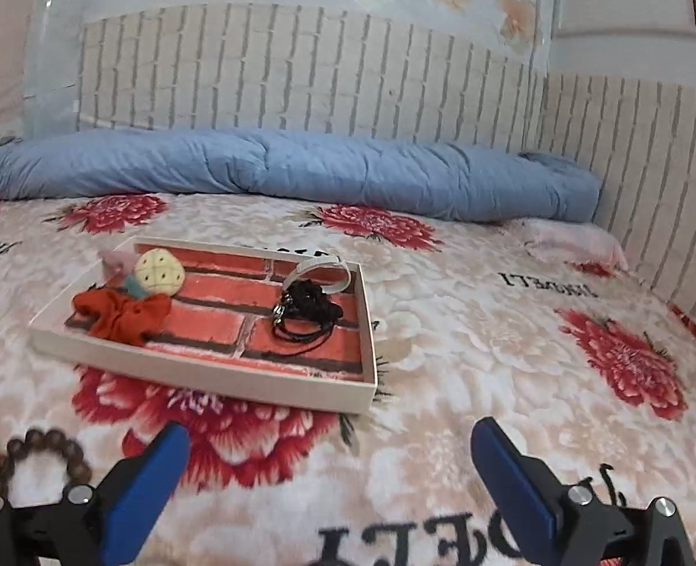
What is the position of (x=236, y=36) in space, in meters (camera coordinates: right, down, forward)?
(-0.366, -0.865, 0.966)

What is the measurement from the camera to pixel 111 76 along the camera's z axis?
92.0 centimetres

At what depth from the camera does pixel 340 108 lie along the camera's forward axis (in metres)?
1.153

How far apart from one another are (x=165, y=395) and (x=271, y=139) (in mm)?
778

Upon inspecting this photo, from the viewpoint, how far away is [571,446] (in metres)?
0.261

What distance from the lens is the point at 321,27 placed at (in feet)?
3.276

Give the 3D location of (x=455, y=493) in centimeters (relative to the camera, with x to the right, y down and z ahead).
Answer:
(8.1, 15.0, 21.6)

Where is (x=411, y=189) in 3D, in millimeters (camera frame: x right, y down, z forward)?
(158, -233, 853)

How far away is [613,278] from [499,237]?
0.357 m

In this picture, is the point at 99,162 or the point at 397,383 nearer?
the point at 397,383

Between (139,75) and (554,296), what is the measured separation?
141.0cm

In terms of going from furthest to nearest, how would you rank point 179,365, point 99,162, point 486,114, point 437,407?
1. point 486,114
2. point 99,162
3. point 437,407
4. point 179,365

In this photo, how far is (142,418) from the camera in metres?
0.226

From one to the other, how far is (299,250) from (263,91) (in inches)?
33.11

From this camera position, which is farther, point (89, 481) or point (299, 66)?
point (299, 66)

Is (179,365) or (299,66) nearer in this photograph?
(179,365)

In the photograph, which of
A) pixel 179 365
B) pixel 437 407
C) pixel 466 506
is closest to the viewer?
pixel 466 506

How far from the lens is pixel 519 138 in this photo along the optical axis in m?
1.273

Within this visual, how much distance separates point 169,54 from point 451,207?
1.075 metres

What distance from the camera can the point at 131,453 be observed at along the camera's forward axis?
0.640ft

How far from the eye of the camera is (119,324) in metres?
0.266

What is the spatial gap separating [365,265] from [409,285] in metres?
0.084

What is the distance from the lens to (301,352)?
331mm
